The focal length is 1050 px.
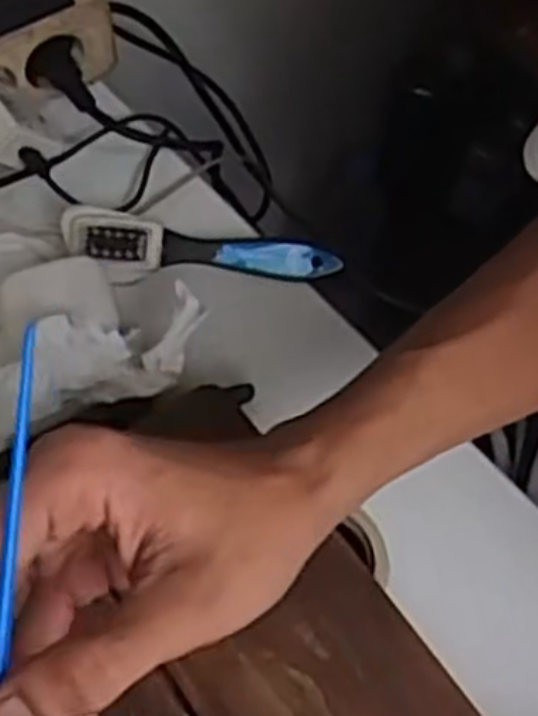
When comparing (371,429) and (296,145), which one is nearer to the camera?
(371,429)

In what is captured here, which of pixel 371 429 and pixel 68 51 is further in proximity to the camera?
pixel 68 51

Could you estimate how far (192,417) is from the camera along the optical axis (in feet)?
1.67

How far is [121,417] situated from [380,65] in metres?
0.75

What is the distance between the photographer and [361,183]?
1220mm

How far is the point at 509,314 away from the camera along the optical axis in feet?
1.33

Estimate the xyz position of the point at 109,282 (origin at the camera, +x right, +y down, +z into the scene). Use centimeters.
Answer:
(-8.3, -4.0, 55.2)

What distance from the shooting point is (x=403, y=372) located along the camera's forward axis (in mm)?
387

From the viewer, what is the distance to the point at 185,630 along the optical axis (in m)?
0.31

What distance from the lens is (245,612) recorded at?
328mm

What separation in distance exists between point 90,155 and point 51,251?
71 millimetres

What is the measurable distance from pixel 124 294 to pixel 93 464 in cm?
25.6

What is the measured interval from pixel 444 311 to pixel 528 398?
51mm

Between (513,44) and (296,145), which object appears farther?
(296,145)

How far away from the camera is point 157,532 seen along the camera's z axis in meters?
0.32

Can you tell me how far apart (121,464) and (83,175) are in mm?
319

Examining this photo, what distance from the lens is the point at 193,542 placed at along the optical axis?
0.32m

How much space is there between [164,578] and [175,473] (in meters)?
0.03

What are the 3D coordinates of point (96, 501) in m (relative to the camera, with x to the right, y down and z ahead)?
(-0.051, 0.042, 0.315)

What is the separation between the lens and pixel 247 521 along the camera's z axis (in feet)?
1.09

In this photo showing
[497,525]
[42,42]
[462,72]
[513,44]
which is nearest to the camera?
[497,525]

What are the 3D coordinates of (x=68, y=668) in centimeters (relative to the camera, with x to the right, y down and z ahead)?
(-5.4, 8.4, 29.3)

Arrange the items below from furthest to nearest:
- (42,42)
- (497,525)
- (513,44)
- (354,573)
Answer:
(513,44) → (42,42) → (497,525) → (354,573)
